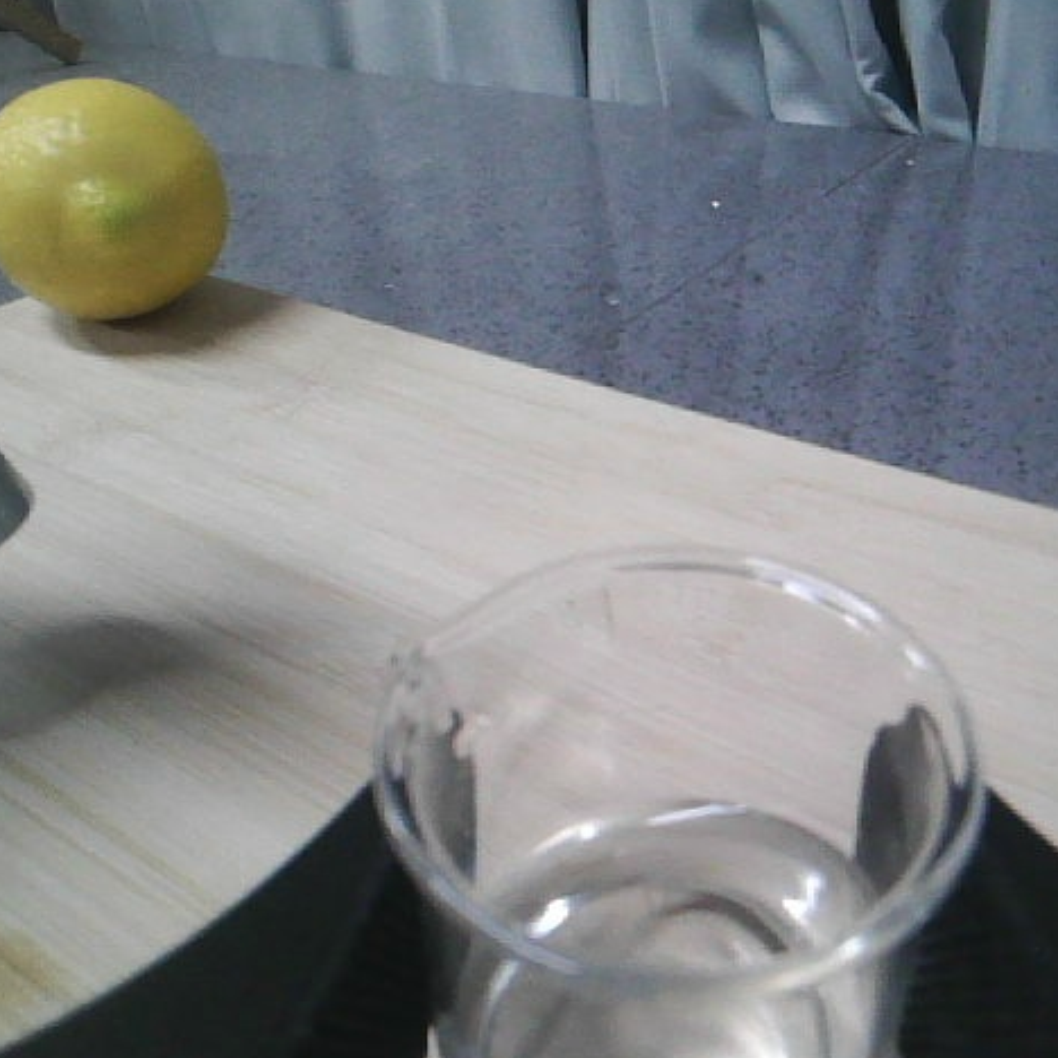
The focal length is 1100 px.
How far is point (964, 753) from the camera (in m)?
0.106
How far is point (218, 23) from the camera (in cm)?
76.5
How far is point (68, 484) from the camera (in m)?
0.251
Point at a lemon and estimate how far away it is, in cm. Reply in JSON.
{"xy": [93, 181], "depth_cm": 28.4}
